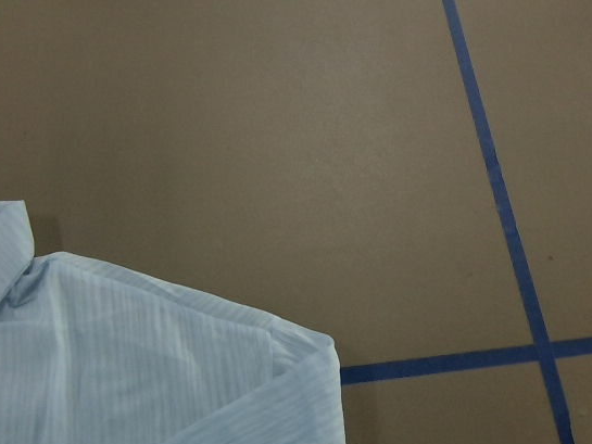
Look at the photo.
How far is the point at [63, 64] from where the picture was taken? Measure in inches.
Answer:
~14.7 in
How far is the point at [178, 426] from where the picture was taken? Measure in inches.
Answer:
~11.1 in
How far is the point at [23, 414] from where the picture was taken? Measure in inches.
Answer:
~11.2 in
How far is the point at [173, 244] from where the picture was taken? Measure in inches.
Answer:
~12.8 in
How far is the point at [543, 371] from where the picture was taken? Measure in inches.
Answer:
~11.8 in
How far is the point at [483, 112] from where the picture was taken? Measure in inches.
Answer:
~14.3 in
